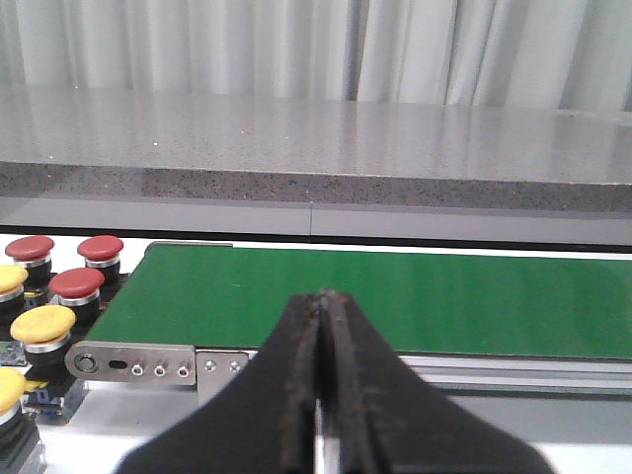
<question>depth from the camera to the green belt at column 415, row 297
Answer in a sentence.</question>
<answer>From the lens, the green belt at column 415, row 297 is about 38.2 cm away.</answer>
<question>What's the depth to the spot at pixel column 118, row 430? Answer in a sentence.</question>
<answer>Measured from the camera, the spot at pixel column 118, row 430 is 33.7 cm away.</answer>
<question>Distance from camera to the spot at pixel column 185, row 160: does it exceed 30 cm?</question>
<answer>yes</answer>
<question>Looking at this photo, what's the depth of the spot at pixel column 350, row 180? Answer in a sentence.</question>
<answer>Seen from the camera, the spot at pixel column 350, row 180 lies at a depth of 59.8 cm.</answer>
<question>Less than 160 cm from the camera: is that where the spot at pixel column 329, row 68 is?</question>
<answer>yes</answer>
